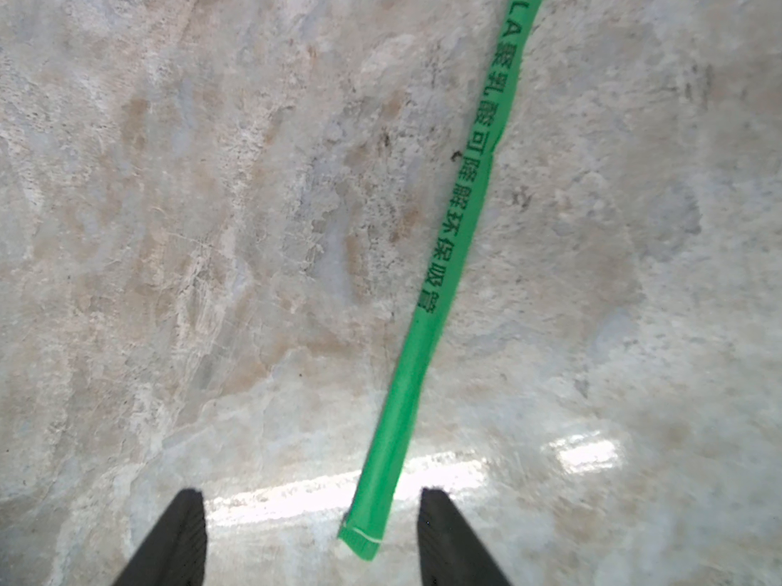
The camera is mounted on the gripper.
gripper lateral delta to the green straw seen at column 458, row 226 (cm): 4.0 to the right
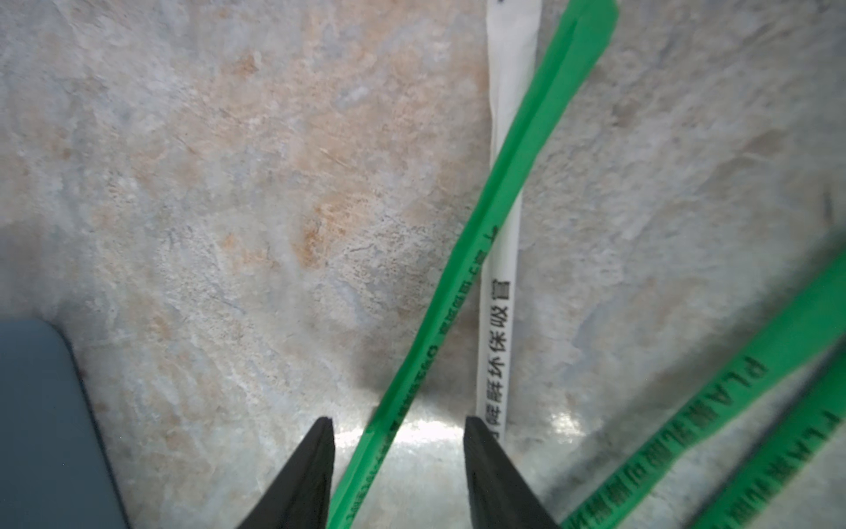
gripper lateral delta to the green straw seen at column 588, row 19 (cm): 4.5 to the right
